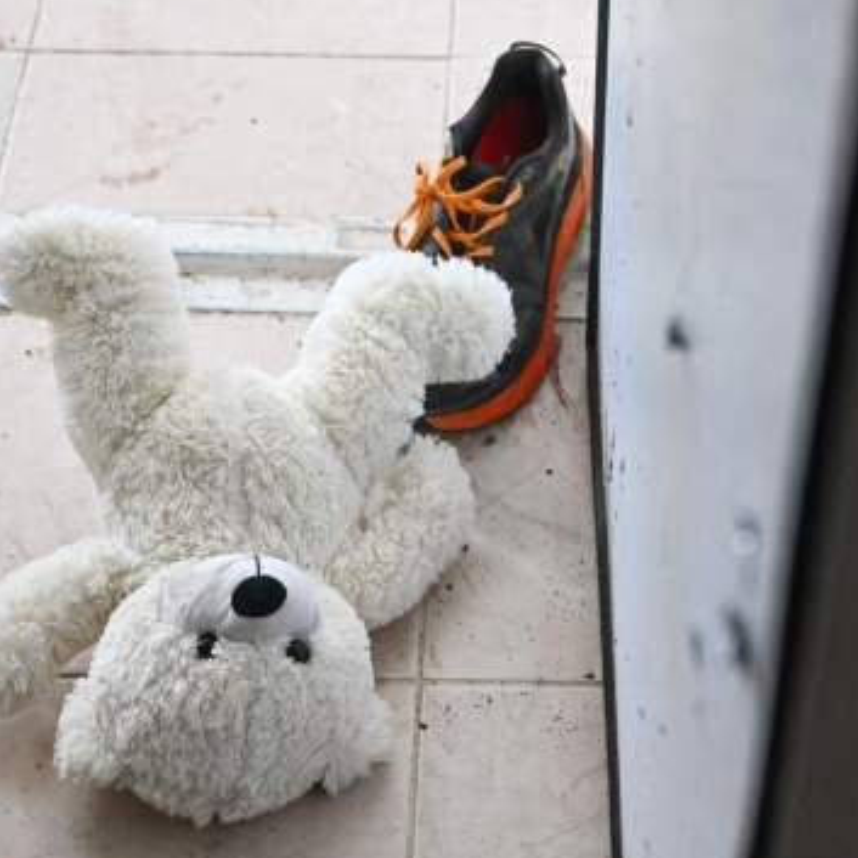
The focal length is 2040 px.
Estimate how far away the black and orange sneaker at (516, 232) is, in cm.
170.4
